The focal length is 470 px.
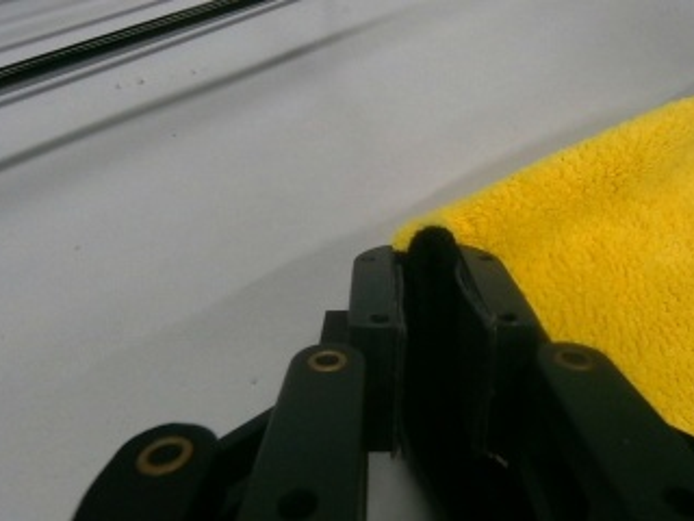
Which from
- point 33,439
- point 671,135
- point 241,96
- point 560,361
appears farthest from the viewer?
point 241,96

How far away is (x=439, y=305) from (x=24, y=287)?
92 millimetres

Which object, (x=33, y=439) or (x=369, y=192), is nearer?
(x=33, y=439)

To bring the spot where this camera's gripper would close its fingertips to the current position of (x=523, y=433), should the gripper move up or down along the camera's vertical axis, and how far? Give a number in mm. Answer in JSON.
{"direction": "down", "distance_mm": 19}

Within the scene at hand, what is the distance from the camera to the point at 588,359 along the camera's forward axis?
66 millimetres

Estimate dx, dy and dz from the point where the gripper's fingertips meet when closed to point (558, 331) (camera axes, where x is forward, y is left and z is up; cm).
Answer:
(-1.5, -2.9, -0.8)

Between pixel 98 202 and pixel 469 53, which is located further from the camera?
pixel 469 53

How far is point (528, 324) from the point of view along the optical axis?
70mm

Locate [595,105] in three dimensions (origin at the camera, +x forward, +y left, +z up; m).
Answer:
(0.157, -0.086, 0.054)

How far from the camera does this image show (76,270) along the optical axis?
0.371 ft

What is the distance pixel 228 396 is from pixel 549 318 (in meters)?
0.072

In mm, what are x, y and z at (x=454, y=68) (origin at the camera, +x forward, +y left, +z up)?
(156, -36, 65)

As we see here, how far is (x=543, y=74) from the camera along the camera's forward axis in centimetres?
16.0

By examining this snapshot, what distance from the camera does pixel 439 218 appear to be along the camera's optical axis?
10.2 cm

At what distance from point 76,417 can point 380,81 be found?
12.2 cm

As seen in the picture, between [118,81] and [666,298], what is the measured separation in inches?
6.08

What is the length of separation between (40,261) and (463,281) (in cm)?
9.6

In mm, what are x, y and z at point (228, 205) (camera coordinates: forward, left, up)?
(124, 30, 14)

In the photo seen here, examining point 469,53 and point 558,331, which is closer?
point 558,331

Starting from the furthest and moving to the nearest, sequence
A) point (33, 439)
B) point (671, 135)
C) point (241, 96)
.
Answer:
1. point (241, 96)
2. point (671, 135)
3. point (33, 439)

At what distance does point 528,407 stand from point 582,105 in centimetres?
12.7

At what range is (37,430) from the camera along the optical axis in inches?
3.85

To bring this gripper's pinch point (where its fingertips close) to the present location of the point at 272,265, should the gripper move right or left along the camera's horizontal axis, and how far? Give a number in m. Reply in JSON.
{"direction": "left", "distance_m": 0.035}

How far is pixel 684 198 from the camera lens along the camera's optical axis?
4.70 inches

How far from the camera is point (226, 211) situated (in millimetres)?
124

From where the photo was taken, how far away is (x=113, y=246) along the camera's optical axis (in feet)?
0.382

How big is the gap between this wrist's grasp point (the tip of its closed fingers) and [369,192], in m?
0.034
